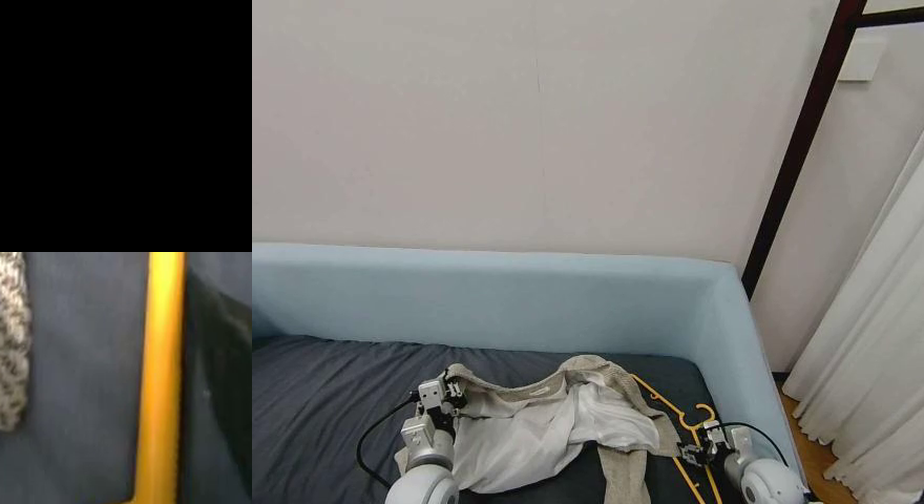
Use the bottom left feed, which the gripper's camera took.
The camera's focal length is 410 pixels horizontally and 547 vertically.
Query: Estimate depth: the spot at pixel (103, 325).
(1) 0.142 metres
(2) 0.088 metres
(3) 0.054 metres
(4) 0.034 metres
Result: 1
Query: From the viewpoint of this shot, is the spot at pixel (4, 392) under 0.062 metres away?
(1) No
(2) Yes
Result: 1
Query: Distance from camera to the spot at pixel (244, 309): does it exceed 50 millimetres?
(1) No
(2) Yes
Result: 2
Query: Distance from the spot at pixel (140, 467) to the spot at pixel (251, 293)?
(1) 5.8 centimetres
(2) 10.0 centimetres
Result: 1
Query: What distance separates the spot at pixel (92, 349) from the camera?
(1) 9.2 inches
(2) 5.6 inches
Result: 2
